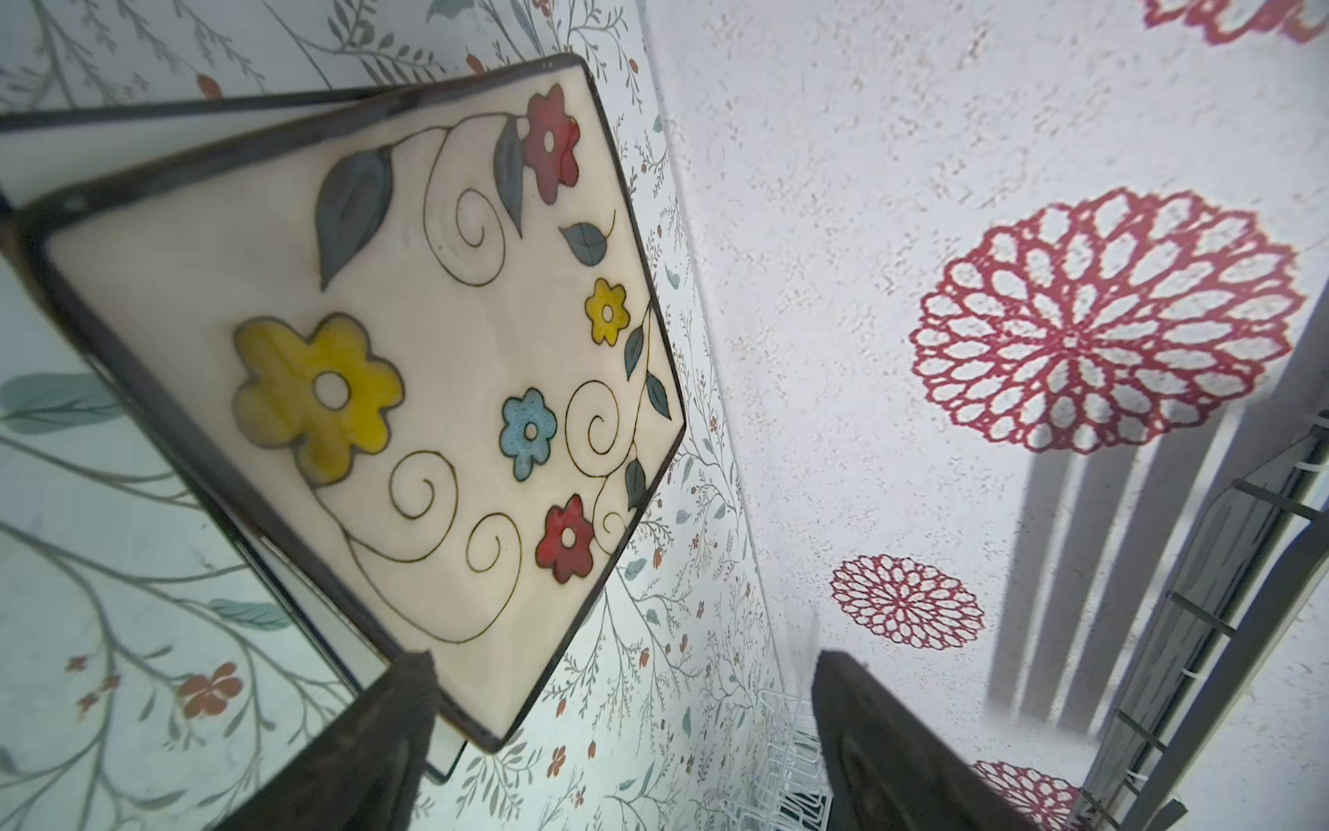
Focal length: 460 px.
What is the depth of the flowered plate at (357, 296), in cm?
14.5
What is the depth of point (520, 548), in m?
0.208
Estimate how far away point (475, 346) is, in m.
0.183
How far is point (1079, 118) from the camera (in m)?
0.292
